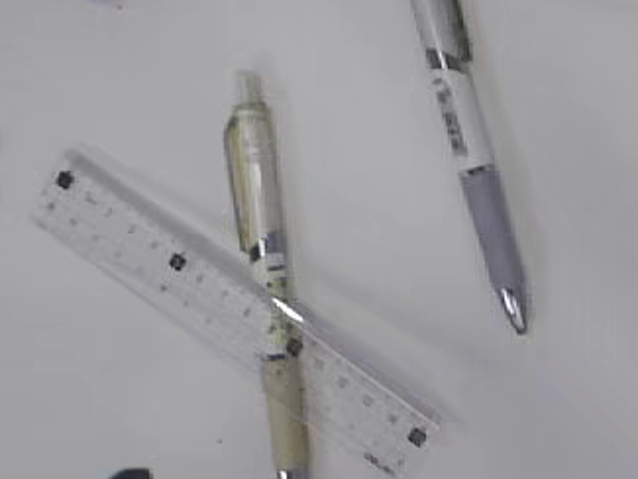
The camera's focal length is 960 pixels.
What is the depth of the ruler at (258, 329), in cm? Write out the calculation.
Real size ~ 16.1 cm
Edge pixels: (51, 176), (425, 453)
Apparent size = sqrt((425 - 51)**2 + (453 - 176)**2) = 465 px
Distance = focal length * real size / apparent size = 960 * 16.1 / 465 = 33.2 cm
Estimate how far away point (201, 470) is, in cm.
34.1
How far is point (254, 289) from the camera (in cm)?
32.2
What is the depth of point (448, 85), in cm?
30.8
